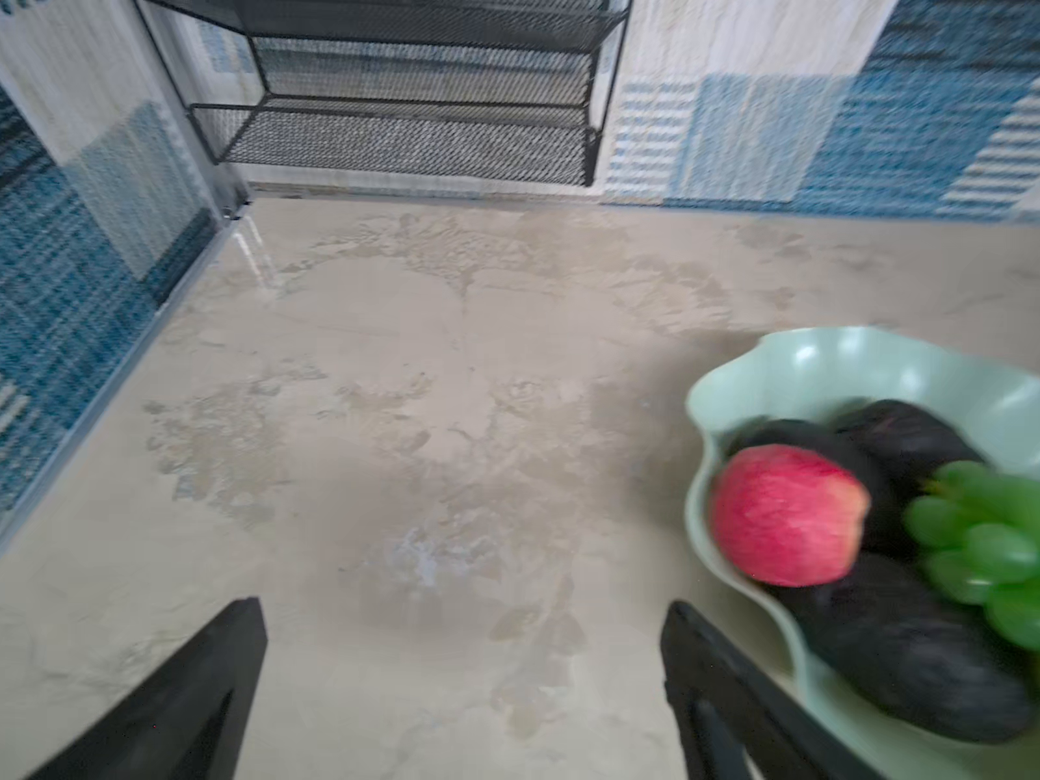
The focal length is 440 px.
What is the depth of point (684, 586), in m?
0.239
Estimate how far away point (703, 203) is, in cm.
48.3
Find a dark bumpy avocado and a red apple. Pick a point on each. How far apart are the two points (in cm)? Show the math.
Dark bumpy avocado: at (919, 654), depth ≈ 17.2 cm
Red apple: at (789, 502), depth ≈ 17.6 cm
Offset across the image ≈ 7.3 cm
Depth offset = 17.6 − 17.2 = 0.4 cm
Straight-line distance = √(offset across the image² + depth offset²) = √(7.3² + 0.4²) = 7.3 cm
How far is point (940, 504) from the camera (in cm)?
19.2
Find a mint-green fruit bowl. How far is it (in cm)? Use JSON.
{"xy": [810, 372], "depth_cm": 26.6}
